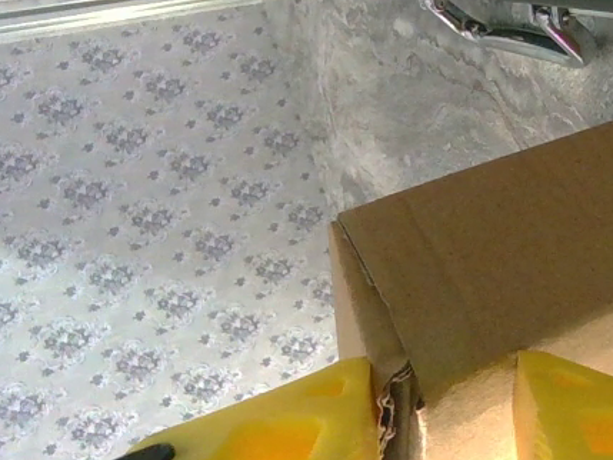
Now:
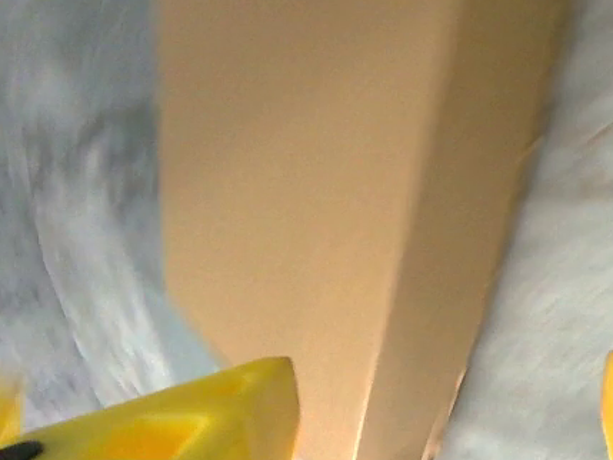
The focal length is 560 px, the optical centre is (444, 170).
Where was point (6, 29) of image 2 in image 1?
[336, 101]
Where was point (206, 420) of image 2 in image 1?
on the gripper
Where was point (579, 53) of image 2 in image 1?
out of view
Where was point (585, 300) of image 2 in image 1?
out of view
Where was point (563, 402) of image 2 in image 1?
out of view
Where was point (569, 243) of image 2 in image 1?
out of view
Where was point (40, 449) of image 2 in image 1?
on the gripper
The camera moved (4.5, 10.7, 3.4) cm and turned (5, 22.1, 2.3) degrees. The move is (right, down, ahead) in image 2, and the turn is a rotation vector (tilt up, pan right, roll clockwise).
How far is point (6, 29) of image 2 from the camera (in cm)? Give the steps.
Match in image 1: (336, 101)
Lens distortion: too large to triangulate
Depth by eye ~ 48.0 cm
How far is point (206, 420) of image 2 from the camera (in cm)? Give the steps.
Match in image 1: it moves with the camera, so can't triangulate
Depth by eye ~ 7.1 cm
